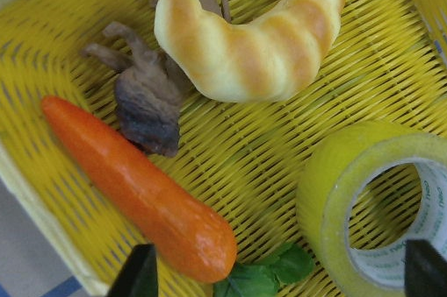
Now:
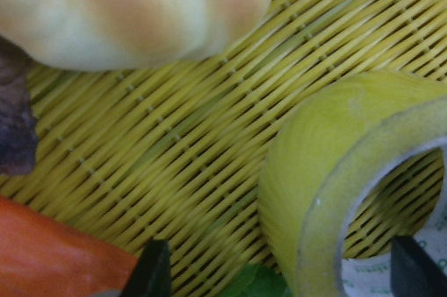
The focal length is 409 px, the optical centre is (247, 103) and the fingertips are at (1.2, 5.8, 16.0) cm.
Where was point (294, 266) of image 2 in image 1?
[320, 227]
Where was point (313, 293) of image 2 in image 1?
[329, 245]
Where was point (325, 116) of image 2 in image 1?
[342, 142]
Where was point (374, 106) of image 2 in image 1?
[371, 136]
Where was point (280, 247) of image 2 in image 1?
[310, 223]
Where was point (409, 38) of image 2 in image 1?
[399, 102]
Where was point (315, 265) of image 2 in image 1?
[332, 225]
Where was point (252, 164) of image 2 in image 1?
[294, 172]
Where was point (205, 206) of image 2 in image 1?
[262, 197]
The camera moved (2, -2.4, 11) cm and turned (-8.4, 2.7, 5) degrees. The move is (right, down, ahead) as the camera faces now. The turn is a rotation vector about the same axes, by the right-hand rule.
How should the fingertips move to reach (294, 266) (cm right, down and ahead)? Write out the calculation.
Match in image 1: (320, 227)
Lens distortion: small
Without the rotation = (320, 227) rotated by (8.4, -2.7, -5) degrees = (306, 158)
Disparity in y = 158 − 266 = -108 px
Pixels from centre = 158 − 103 = 55 px
Depth = (focal length × move down − pixels from centre × move ahead) / disparity = (409 × (-2.4) − 55 × 11) / (-108) = (-981.6 − 605) / (-108) = -1586.6 / (-108) = 14.7 cm
Right of the camera = (x − centre x) × depth / focal length = (294 − 247) × 14.7 / 409 = 1.7 cm
Down from the camera = (y − centre y) × depth / focal length = (266 − 103) × 14.7 / 409 = 5.9 cm
Offset = (right, down, depth) − fingertips = (1.7, 5.9, 14.7) − (1.2, 5.8, 16.0) = (0.5, 0.1, -1.3) cm
Would closing now pinch that exact spot? yes
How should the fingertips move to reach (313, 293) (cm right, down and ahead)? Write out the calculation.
Match in image 1: (329, 245)
Lens distortion: small
Without the rotation = (329, 245) rotated by (8.4, -2.7, -5) degrees = (315, 173)
Disparity in y = 173 − 293 = -120 px
Pixels from centre = 173 − 103 = 70 px
Depth = (focal length × move down − pixels from centre × move ahead) / disparity = (409 × (-2.4) − 70 × 11) / (-120) = (-981.6 − 770) / (-120) = -1751.6 / (-120) = 14.6 cm
Right of the camera = (x − centre x) × depth / focal length = (313 − 247) × 14.6 / 409 = 2.4 cm
Down from the camera = (y − centre y) × depth / focal length = (293 − 103) × 14.6 / 409 = 6.8 cm
Offset = (right, down, depth) − fingertips = (2.4, 6.8, 14.6) − (1.2, 5.8, 16.0) = (1.2, 1.0, -1.4) cm
Would closing now pinch that exact spot? yes
